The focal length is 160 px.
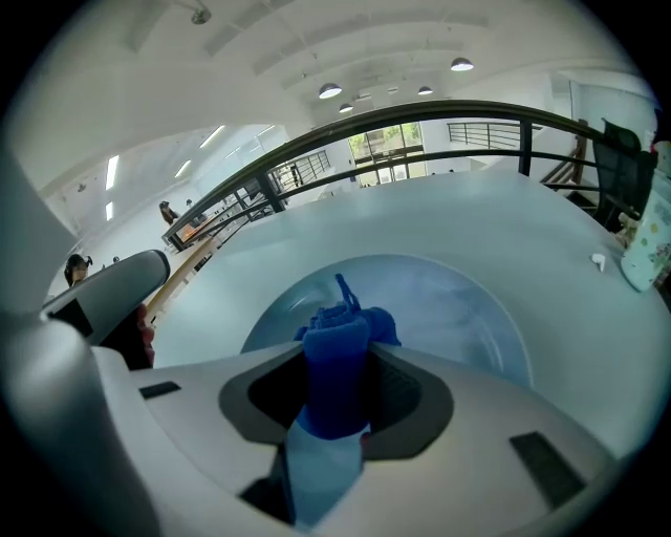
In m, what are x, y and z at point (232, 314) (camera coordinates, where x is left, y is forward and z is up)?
(0.189, 0.249, -0.098)

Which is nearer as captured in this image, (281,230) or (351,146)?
(281,230)

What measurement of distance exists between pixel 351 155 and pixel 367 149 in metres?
0.725

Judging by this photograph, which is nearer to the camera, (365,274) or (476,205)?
(365,274)

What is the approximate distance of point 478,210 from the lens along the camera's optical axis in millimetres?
247

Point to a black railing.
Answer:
(450, 109)

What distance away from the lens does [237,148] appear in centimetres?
415.7

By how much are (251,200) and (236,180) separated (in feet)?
9.392

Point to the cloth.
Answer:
(337, 361)

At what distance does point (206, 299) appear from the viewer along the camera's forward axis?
1.055 ft

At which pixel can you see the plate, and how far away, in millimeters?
(450, 305), 135 millimeters

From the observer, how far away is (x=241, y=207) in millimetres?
2390

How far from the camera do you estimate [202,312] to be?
0.285 m

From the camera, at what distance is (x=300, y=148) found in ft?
2.091

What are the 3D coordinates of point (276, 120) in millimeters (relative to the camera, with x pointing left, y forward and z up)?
(1710, 3443, 4036)

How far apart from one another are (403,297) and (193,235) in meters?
2.289

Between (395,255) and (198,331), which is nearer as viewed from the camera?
(395,255)

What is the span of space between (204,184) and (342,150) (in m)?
5.819

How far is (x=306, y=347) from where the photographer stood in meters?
0.081

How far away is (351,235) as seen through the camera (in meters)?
0.319
